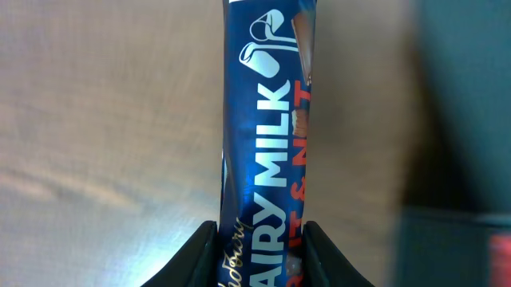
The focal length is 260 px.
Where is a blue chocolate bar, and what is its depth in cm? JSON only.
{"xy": [268, 52], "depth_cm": 7.5}
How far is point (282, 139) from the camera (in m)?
0.075
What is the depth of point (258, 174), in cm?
7.4
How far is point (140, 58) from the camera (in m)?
0.194
